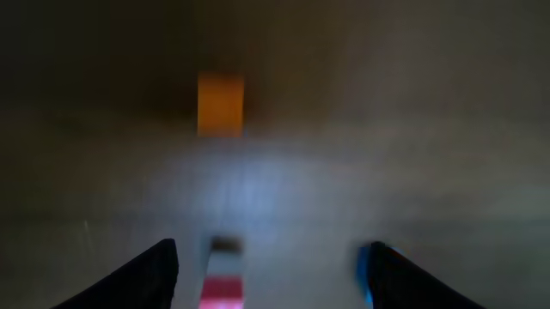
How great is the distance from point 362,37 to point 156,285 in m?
0.19

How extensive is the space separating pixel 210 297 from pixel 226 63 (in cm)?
15.0

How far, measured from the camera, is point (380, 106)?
0.655ft

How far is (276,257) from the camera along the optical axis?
0.711 feet

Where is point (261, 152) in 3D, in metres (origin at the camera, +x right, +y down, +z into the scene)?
(-0.006, -0.002, 0.198)

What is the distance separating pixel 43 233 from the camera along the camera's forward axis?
19.5 centimetres

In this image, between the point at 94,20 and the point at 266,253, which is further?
the point at 266,253

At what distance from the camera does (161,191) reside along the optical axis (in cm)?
19.7

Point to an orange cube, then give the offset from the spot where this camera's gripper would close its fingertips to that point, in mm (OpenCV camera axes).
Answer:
[219,103], offset (-30, -66, 66)

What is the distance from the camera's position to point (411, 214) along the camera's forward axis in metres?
0.22

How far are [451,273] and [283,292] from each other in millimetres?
146

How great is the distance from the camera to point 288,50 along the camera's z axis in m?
0.18

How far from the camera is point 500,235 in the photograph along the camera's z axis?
0.23 meters

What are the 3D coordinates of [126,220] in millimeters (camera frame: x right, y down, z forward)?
(-103, 47, 199)

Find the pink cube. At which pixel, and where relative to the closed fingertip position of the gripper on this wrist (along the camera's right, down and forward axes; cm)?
(222,290), offset (-3.1, 5.2, 8.2)

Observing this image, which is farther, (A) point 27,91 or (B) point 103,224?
(B) point 103,224

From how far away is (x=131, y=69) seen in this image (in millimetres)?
178

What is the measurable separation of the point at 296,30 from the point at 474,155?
0.552 ft

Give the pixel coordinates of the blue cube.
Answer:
(363, 275)

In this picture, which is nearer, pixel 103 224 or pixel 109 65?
pixel 109 65
